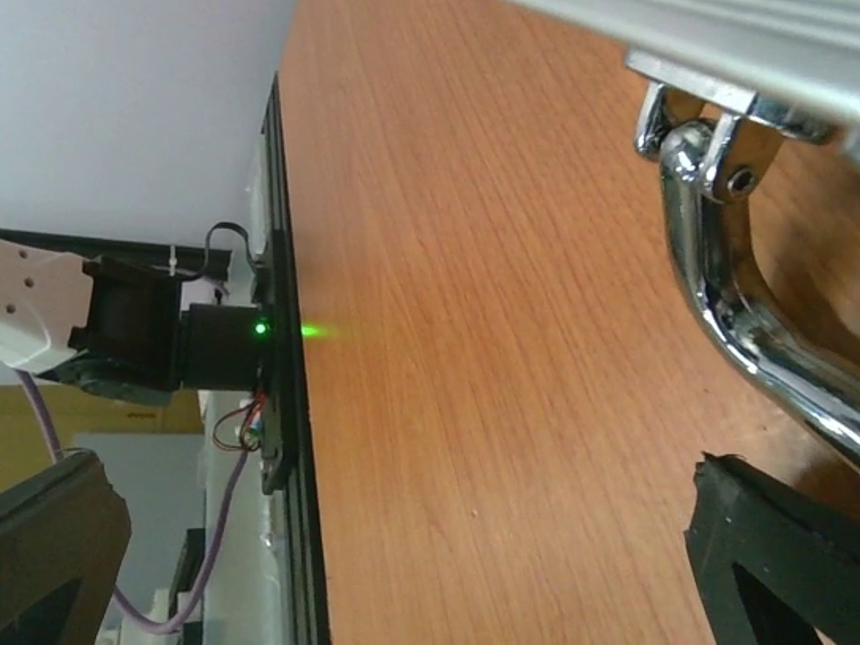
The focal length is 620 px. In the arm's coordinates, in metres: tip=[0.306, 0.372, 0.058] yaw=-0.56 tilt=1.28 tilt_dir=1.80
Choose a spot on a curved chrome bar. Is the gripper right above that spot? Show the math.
Curved chrome bar: pixel (835, 399)
Going straight down, the gripper lands at: (662, 481)
Gap right in the image ≈ 0.040 m
Gap up in the image ≈ 0.011 m
Image right, in the arm's axes = (cos(yaw), sin(yaw)) = (cos(-0.56), sin(-0.56)) = (0.847, -0.531)
Image up, in the arm's axes = (-sin(yaw), cos(yaw)) = (0.531, 0.847)
Move = gap right * image right + gap up * image up = 0.040 * (0.847, -0.531) + 0.011 * (0.531, 0.847) = (0.040, -0.012) m
New position = tip + move = (0.306, 0.372) + (0.040, -0.012) = (0.346, 0.360) m
Length of the move = sqrt(0.040^2 + (-0.012)^2) = 0.042 m
Lined up (within 0.02 m)? 0.042 >= 0.02, so no
